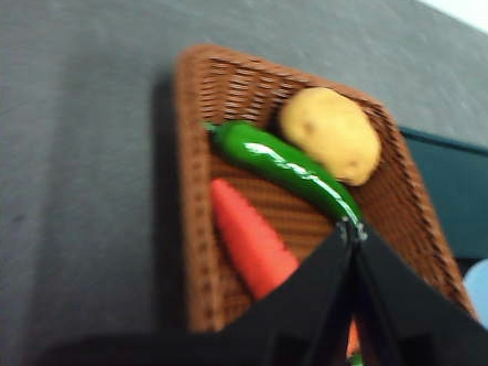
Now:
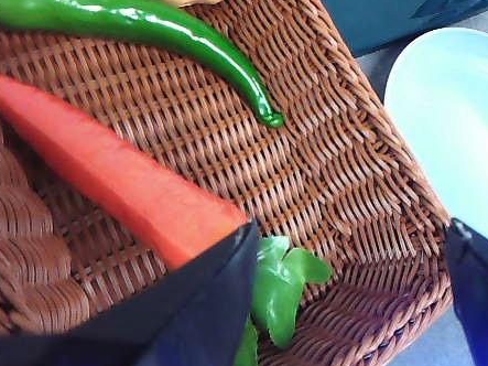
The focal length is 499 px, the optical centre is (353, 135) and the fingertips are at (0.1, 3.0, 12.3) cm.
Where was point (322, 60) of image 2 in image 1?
[423, 241]
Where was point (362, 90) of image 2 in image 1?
[452, 270]
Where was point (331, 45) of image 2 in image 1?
[432, 233]
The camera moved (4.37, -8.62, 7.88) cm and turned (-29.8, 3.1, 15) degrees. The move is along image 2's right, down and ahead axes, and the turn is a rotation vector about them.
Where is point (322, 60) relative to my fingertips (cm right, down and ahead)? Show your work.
In image 1: (423, 241)
Lens distortion: small
With the camera's turn undone = (423, 241) rotated by (29.8, -3.1, -15) degrees = (388, -41)
Shift in y = -41 - 60 = -101 px
Pixels from centre = -41 - 135 = -176 px
Depth = (focal length * move down - pixels from centre * move ahead) / shift = (499 * (-8.62) - (-176) * 7.88) / (-101) = (-4301.38 - (-1386.88)) / (-101) = -2914.5 / (-101) = 28.9 cm
Right of the camera = (x - centre x) * depth / focal length = (322 - 353) * 28.9 / 499 = -1.8 cm
Down from the camera = (y - centre y) * depth / focal length = (60 - 135) * 28.9 / 499 = -4.3 cm
Offset = (right, down, depth) - fingertips = (-1.8, -4.3, 28.9) - (0.1, 3.0, 12.3) = (-1.9, -7.3, 16.6) cm
Would the fingertips close on that exact spot? no
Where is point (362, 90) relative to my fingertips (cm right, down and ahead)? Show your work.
In image 1: (452, 270)
Lens distortion: small
With the camera's turn undone = (452, 270) rotated by (29.8, -3.1, -15) degrees = (422, -20)
Shift in y = -20 - 90 = -110 px
Pixels from centre = -20 - 135 = -155 px
Depth = (focal length * move down - pixels from centre * move ahead) / shift = (499 * (-8.62) - (-155) * 7.88) / (-110) = (-4301.38 - (-1221.4)) / (-110) = -3079.98 / (-110) = 28.0 cm
Right of the camera = (x - centre x) * depth / focal length = (362 - 353) * 28.0 / 499 = 0.5 cm
Down from the camera = (y - centre y) * depth / focal length = (90 - 135) * 28.0 / 499 = -2.5 cm
Offset = (right, down, depth) - fingertips = (0.5, -2.5, 28.0) - (0.1, 3.0, 12.3) = (0.4, -5.5, 15.7) cm
Would the fingertips close on that exact spot? no
